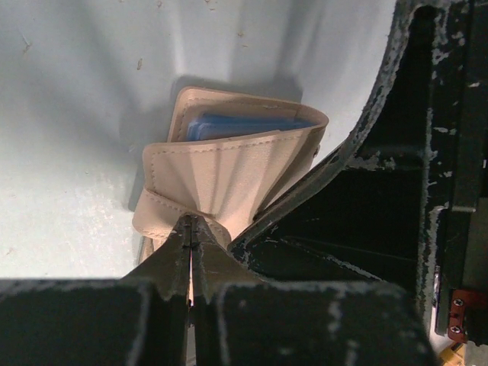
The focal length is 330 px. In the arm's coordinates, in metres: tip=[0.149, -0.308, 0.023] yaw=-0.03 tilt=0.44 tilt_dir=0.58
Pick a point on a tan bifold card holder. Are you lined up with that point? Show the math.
Tan bifold card holder: at (219, 178)
Going straight down, the gripper lands at: (180, 203)
Gap right in the image ≈ 0.013 m
Gap up in the image ≈ 0.021 m
Image right, in the arm's axes = (cos(yaw), sin(yaw)) = (cos(-0.03), sin(-0.03)) = (1.000, -0.030)
Image up, in the arm's axes = (-sin(yaw), cos(yaw)) = (0.030, 1.000)
Move = gap right · image right + gap up · image up = 0.013 · (1.000, -0.030) + 0.021 · (0.030, 1.000) = (0.014, 0.021) m
New position = tip + move = (0.149, -0.308) + (0.014, 0.021) = (0.163, -0.287) m
Length of the move = √(0.014² + 0.021²) = 0.025 m
Lined up (within 0.02 m)? 0.025 ≥ 0.02, so no
